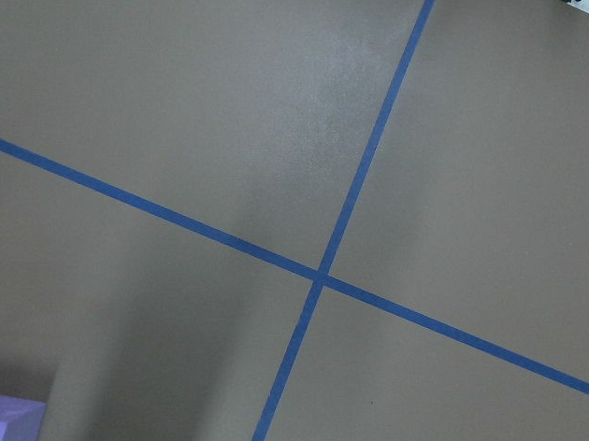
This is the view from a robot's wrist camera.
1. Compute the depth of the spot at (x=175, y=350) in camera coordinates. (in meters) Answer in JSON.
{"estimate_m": 0.368}
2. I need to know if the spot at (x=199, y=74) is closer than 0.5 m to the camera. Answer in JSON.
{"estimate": true}
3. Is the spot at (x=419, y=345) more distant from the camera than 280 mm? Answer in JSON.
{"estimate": true}
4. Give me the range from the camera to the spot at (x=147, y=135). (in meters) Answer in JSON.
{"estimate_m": 0.402}
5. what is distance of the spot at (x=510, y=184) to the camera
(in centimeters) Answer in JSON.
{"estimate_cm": 43.5}
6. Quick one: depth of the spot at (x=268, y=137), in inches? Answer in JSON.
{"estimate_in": 16.3}
